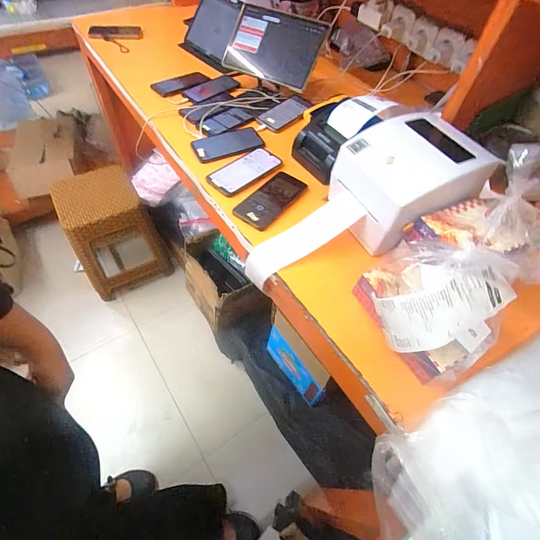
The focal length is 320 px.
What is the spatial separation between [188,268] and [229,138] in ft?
1.74

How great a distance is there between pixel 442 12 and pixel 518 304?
2.805 ft

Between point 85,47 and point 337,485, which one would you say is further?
point 85,47

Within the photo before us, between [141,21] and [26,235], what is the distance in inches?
43.61

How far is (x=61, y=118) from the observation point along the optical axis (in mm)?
1963

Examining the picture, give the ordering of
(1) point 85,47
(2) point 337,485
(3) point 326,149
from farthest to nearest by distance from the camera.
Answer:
(1) point 85,47, (2) point 337,485, (3) point 326,149

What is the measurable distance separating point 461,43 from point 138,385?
1.53 meters

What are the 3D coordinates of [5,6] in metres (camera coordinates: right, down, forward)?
(-1.003, -0.998, 1.195)

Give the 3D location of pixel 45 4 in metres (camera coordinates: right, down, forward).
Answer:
(-0.892, -1.052, 1.250)

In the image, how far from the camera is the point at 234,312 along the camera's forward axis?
3.660 feet

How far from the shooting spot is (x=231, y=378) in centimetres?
127.4

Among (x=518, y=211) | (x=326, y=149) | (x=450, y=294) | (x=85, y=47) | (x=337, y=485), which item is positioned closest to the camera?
(x=450, y=294)

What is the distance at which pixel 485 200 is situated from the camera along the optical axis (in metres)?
0.53

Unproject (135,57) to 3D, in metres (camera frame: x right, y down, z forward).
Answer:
(-0.490, -0.771, 1.143)

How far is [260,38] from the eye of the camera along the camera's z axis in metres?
0.84

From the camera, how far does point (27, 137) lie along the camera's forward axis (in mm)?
1797

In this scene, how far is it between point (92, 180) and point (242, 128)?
0.79 m

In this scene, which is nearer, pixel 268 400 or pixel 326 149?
pixel 326 149

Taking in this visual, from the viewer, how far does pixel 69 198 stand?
1.19m

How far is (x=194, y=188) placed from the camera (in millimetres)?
702

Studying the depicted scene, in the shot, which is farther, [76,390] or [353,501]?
[76,390]

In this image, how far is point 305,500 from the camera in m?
0.99

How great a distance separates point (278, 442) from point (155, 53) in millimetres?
1459
